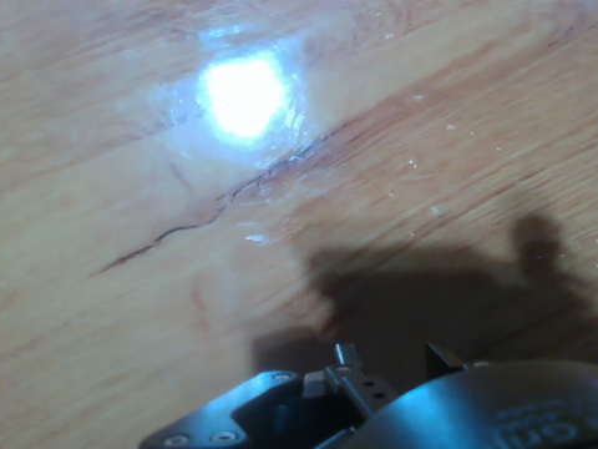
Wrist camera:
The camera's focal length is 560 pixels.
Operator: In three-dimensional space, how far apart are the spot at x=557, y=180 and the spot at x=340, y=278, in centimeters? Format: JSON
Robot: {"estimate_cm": 13.4}
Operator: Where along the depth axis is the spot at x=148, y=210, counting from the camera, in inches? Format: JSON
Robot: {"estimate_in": 12.3}
